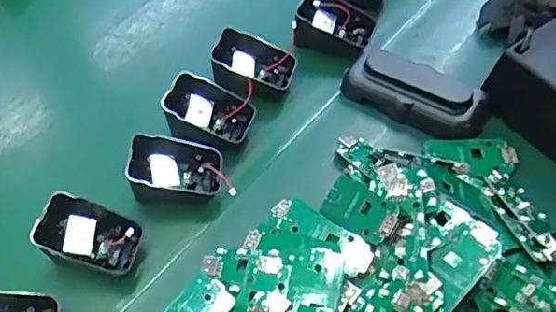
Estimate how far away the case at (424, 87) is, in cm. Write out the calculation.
Edges: (351, 66), (483, 126)
Physical span ≈ 11.6 cm
Span in pixels = √((483 − 351)² + (126 − 66)²) = 145 px
Focal length ≈ 550 px
Distance = focal length × physical span ÷ span in pixels = 550 × 11.6 ÷ 145 = 44.0 cm
